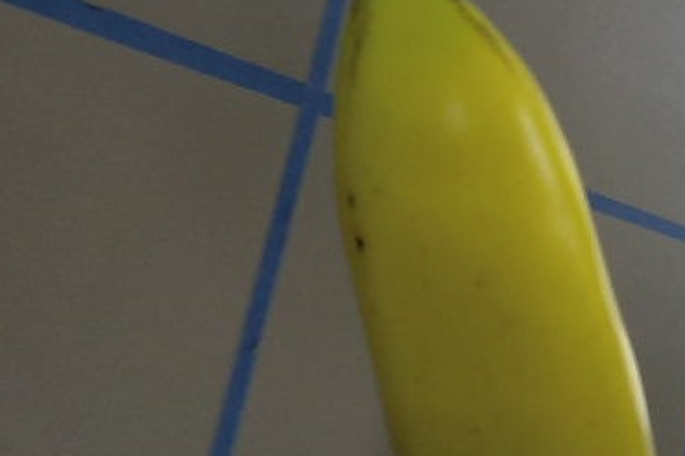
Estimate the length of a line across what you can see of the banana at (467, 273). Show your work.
Physical span ~ 3.5 cm
Edge pixels: (359, 296), (599, 246)
Apparent span = sqrt((599 - 359)**2 + (296 - 246)**2) = 245 px
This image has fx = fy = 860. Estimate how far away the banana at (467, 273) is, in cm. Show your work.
Distance = focal length * physical span / apparent span = 860 * 3.5 / 245 = 12.3 cm
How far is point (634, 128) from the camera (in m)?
0.533
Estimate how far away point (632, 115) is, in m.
0.530
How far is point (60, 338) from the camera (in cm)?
28.9
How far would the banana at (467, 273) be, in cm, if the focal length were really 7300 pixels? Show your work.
Distance = focal length * physical span / apparent span = 7300 * 3.5 / 245 = 104.3 cm
